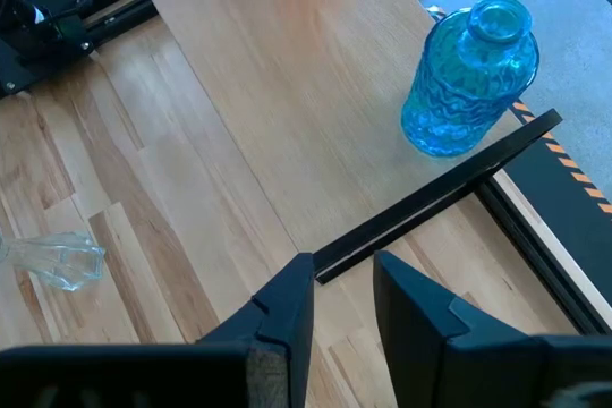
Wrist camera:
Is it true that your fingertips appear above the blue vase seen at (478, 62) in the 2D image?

no

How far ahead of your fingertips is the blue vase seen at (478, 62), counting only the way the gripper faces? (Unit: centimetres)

approximately 10.9cm

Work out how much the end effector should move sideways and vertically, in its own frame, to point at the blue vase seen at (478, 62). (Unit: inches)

right: 3.1in; up: 2.3in

